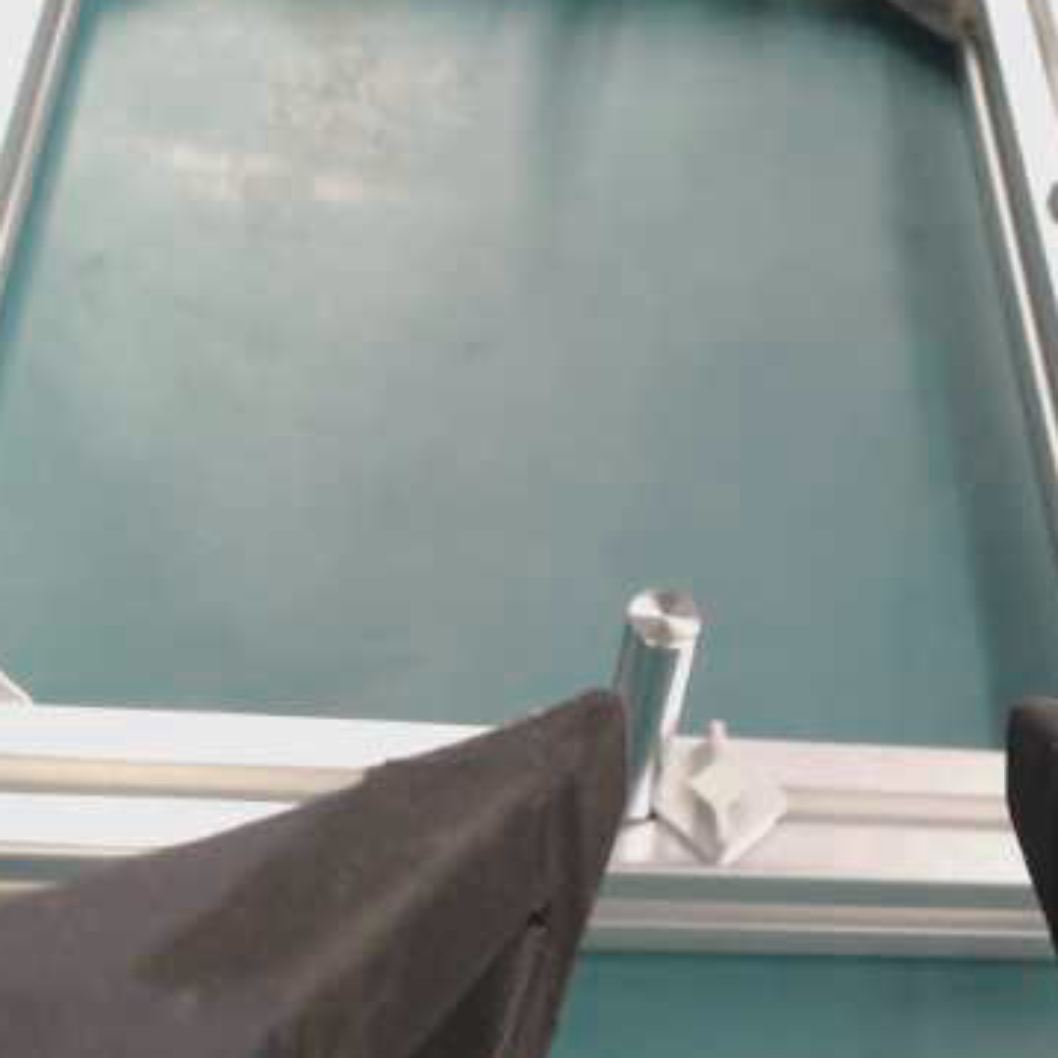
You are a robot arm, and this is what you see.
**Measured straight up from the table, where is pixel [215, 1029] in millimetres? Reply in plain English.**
Its height is 247 millimeters.

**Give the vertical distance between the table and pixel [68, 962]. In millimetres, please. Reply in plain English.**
It's 242 millimeters up.

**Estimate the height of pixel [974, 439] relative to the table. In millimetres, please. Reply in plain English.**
It's 0 millimeters up.

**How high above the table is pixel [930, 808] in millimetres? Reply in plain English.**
Its height is 23 millimeters.

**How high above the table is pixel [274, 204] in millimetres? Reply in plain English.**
It's 0 millimeters up.

